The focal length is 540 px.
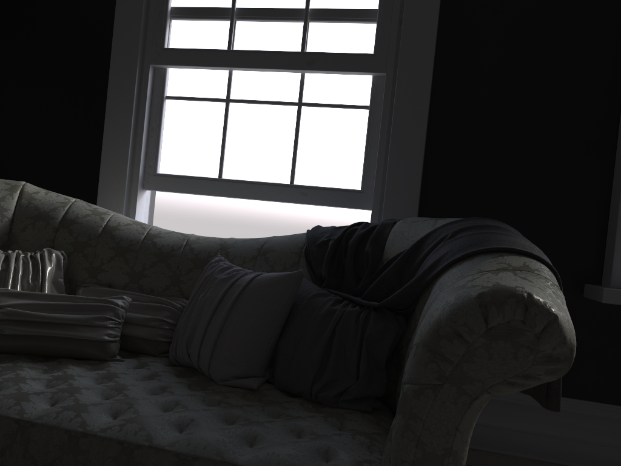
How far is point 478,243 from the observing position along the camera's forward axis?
1619 millimetres

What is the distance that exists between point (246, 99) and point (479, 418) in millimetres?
2145

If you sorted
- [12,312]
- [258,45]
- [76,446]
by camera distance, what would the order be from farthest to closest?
[258,45] → [12,312] → [76,446]

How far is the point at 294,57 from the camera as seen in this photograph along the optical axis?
2928 millimetres

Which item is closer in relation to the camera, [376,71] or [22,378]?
[22,378]

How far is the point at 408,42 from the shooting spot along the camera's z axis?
277 cm

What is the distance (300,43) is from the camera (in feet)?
9.67

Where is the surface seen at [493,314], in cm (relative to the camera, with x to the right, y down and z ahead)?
(41, 16, 119)

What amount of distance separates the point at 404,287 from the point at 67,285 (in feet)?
5.39

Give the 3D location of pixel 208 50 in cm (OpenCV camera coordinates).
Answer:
(-58, -109, 304)

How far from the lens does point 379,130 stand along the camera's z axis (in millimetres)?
2879

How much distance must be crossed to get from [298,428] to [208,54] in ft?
7.33

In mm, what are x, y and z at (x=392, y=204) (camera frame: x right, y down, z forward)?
(422, -205, 2781)

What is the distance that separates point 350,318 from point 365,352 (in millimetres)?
140

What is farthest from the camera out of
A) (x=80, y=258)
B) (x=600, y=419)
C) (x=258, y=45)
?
(x=258, y=45)

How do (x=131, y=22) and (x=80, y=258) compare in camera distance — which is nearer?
(x=80, y=258)

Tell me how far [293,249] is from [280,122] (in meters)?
0.97

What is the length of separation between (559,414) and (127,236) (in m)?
2.31

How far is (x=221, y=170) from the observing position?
10.1 feet

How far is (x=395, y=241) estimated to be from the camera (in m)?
2.08

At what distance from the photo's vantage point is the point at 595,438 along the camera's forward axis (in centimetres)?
268

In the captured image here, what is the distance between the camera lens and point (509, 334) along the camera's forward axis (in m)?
1.20

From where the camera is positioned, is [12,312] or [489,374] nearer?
[489,374]
